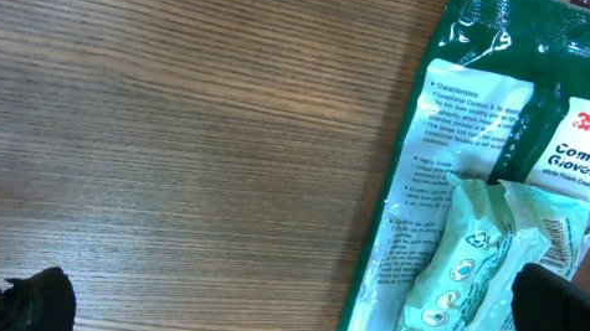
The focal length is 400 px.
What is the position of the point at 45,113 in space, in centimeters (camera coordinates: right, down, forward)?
(-10.5, -2.2, 17.0)

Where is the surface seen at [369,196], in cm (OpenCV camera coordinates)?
(3.8, 1.5, 20.4)

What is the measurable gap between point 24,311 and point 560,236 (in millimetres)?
205

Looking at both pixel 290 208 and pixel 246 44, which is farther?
pixel 290 208

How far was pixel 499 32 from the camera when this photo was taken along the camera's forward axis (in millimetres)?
173

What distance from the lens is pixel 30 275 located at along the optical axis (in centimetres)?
19.8

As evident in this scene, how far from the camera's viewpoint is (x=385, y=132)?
192 mm

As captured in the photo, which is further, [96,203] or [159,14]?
[96,203]

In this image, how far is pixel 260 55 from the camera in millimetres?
172

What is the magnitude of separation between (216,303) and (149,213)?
61 mm

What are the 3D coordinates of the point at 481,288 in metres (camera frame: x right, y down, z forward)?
(0.087, 0.058, 0.189)

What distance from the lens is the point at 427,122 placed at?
0.182 m

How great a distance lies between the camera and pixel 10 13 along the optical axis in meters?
0.155

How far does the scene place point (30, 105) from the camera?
16.9 centimetres

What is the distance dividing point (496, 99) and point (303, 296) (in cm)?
14.0

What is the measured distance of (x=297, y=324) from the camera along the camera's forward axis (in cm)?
22.8

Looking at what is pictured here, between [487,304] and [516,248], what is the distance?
3.3 cm

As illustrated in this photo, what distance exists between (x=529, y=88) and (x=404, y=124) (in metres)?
0.060

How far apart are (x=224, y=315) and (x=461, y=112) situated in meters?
0.159

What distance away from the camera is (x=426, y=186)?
18.9cm

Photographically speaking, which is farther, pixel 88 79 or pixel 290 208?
pixel 290 208
